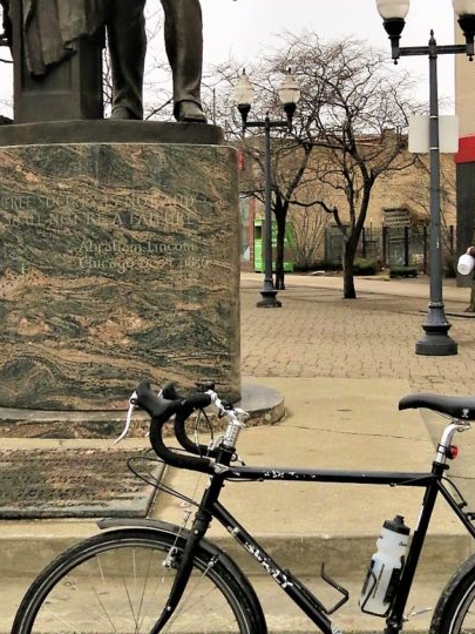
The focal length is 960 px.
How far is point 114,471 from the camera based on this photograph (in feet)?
15.3

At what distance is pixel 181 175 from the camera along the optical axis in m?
5.62

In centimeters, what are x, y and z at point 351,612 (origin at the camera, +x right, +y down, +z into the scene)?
(41, 106, 353)

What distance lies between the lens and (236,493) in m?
4.38

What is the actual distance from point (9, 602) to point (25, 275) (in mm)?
2366

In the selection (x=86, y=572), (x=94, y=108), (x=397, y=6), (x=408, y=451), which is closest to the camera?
(x=86, y=572)

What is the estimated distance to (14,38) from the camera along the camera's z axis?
234 inches

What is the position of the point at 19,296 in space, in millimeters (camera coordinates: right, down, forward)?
(-1263, -126, 5722)

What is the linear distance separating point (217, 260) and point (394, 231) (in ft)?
118

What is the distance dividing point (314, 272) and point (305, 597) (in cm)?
4233

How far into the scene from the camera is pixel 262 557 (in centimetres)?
302

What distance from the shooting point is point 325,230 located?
46184 mm

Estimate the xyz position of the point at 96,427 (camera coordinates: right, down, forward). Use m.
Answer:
(-0.77, 0.61, 5.48)

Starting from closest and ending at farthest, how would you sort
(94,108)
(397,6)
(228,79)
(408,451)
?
(408,451) → (94,108) → (397,6) → (228,79)

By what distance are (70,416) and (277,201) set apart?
24.1 meters

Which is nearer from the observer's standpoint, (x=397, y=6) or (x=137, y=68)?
(x=137, y=68)

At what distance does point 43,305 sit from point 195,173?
116 centimetres

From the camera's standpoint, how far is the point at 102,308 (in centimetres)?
565

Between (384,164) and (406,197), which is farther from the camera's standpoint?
(406,197)

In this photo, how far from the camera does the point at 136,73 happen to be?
6298mm

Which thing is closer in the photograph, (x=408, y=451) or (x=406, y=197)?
(x=408, y=451)

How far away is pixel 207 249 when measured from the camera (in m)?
5.68

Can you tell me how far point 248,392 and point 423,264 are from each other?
114ft
